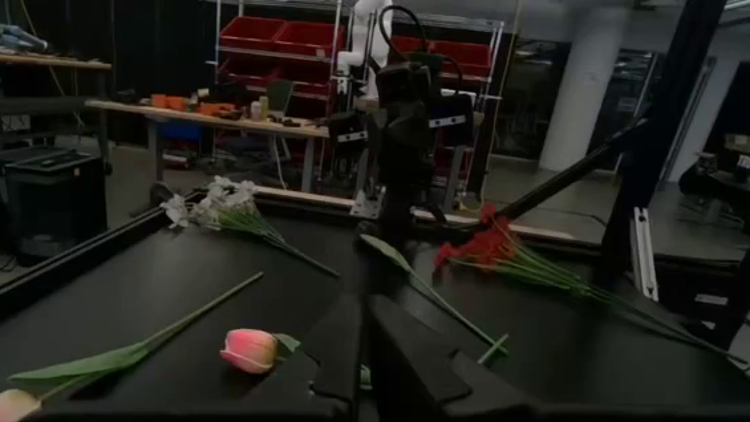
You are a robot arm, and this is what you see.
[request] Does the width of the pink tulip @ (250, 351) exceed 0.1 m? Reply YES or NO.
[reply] NO.
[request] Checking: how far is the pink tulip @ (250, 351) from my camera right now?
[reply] 0.352 m.
